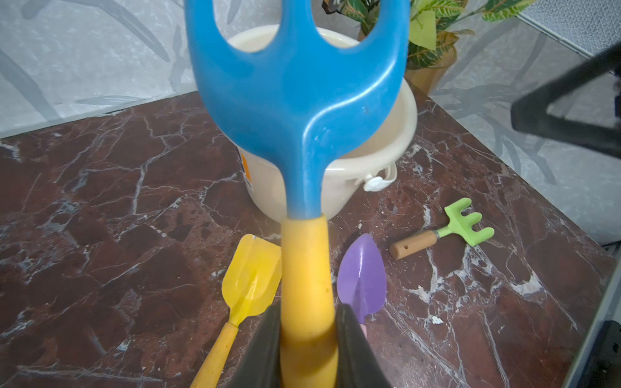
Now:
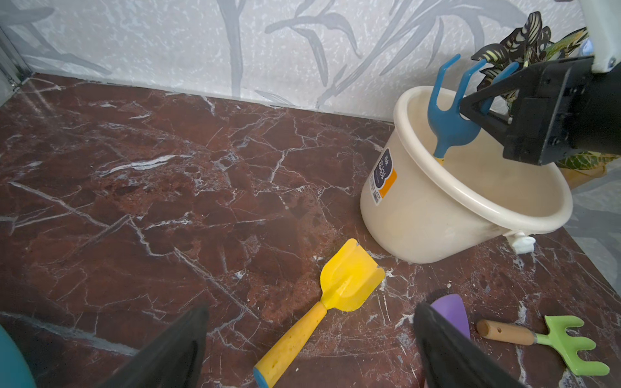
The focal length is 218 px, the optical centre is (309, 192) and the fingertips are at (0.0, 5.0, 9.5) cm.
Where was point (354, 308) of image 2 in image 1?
[269, 303]
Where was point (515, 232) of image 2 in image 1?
[363, 178]
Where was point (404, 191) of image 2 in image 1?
[260, 176]
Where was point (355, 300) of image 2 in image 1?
[267, 295]
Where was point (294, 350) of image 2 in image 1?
[211, 386]
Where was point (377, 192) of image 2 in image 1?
[247, 179]
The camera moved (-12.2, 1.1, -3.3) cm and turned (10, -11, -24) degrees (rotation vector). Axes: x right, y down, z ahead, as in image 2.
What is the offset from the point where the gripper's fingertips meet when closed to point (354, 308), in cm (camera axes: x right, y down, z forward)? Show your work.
In image 1: (269, 303)
Lens distortion: small
Corrected for the turn = (269, 303) rotated by (-10, 11, 24) degrees = (256, 329)
Disparity in x = 256 − 354 = -98 px
Pixels from centre = 256 − 309 = -53 px
Depth = (focal length × move right − pixels from centre × move ahead) ÷ disparity = (218 × (-12.2) − (-53) × (-3.3)) ÷ (-98) = (-2659.6 − 174.9) ÷ (-98) = -2834.5 ÷ (-98) = 28.9 cm
Right of the camera ≈ 6.1 cm
Down from the camera ≈ 14.4 cm
Offset = (right, down, depth) − fingertips = (6.1, 14.4, 28.9) − (0.0, 5.0, 9.5) = (6.1, 9.4, 19.4) cm
Would closing now pinch that exact spot? no
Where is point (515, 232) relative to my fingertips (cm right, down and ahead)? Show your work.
In image 1: (363, 178)
Lens distortion: small
Corrected for the turn = (363, 178) rotated by (-10, 11, 24) degrees = (403, 250)
Disparity in x = 403 − 515 = -112 px
Pixels from centre = 403 − 309 = 94 px
Depth = (focal length × move right − pixels from centre × move ahead) ÷ disparity = (218 × (-12.2) − 94 × (-3.3)) ÷ (-112) = (-2659.6 − (-310.2)) ÷ (-112) = -2349.4 ÷ (-112) = 21.0 cm
Right of the camera ≈ 20.0 cm
Down from the camera ≈ 3.6 cm
Offset = (right, down, depth) − fingertips = (20.0, 3.6, 21.0) − (0.0, 5.0, 9.5) = (20.0, -1.4, 11.5) cm
Would closing now pinch that exact spot? no
